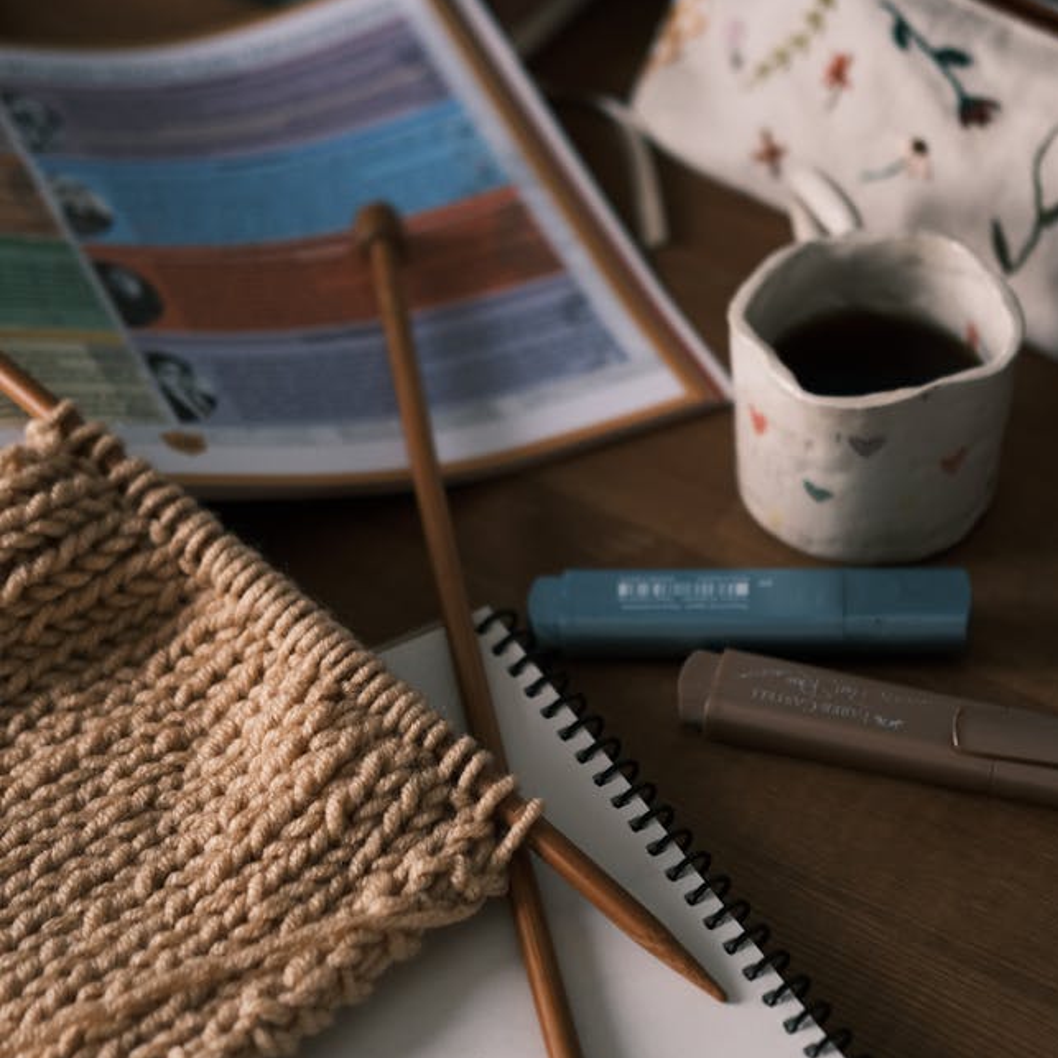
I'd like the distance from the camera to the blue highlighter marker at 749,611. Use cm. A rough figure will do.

74 cm

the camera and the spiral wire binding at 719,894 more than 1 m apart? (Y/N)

N

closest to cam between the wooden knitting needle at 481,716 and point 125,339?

the wooden knitting needle at 481,716

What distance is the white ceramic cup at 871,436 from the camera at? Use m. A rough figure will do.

0.73 m

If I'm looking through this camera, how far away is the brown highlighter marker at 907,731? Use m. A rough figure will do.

0.72 m

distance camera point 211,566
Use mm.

712 mm

